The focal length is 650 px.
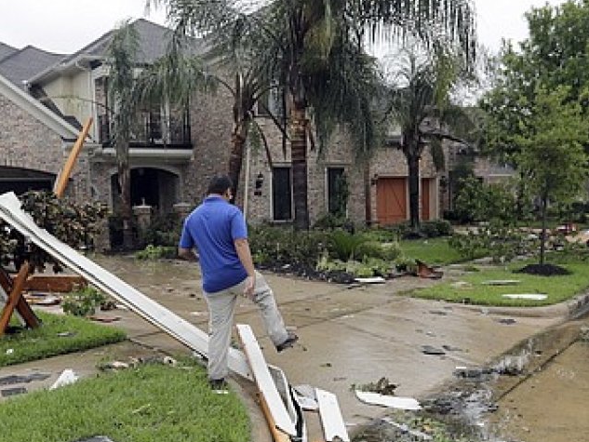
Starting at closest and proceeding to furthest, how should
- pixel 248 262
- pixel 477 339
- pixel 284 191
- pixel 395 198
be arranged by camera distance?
pixel 248 262 < pixel 477 339 < pixel 284 191 < pixel 395 198

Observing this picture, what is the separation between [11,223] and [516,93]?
44.7 ft

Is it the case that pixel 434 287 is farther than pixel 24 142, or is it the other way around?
pixel 24 142

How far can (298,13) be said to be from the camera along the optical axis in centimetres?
1374

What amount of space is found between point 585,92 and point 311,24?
6.35 meters

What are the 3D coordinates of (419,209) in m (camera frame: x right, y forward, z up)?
(5.18, 27.34, 0.48)

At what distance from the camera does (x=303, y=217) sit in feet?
50.6

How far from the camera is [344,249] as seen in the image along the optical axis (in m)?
14.7

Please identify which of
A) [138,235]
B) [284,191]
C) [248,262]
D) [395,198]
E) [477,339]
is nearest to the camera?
[248,262]

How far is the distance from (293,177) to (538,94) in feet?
18.5

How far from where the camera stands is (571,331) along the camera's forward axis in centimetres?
922

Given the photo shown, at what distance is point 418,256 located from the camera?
17.2m

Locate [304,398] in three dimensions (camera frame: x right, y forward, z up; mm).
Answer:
(87, 5830, -1565)

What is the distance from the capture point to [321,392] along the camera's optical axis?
5.87m

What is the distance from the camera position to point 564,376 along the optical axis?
22.6 ft

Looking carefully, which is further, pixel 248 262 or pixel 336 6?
pixel 336 6

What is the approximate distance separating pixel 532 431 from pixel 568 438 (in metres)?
0.28

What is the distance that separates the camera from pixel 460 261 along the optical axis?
16.7 m

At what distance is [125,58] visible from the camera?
57.5 feet

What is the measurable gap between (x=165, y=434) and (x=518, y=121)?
46.7ft

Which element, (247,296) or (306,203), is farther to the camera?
(306,203)

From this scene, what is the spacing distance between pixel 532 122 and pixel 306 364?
31.7ft

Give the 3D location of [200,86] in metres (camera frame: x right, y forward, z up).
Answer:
(-2.33, 15.97, 3.35)
